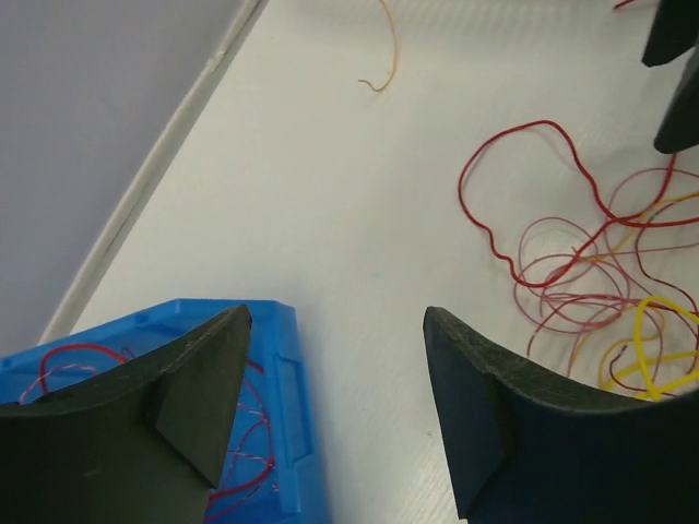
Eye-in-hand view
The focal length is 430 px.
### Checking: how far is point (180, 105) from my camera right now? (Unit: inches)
roughly 19.5 inches

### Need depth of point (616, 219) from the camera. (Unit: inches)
roughly 10.9 inches

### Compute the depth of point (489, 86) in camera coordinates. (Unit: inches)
roughly 13.6 inches

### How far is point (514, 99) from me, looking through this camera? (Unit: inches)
roughly 13.1 inches

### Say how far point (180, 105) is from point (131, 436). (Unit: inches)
roughly 19.8 inches

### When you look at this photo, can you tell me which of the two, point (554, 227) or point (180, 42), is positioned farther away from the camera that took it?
point (180, 42)

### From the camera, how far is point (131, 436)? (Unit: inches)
roughly 2.8 inches

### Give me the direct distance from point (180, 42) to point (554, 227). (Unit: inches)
roughly 17.0 inches

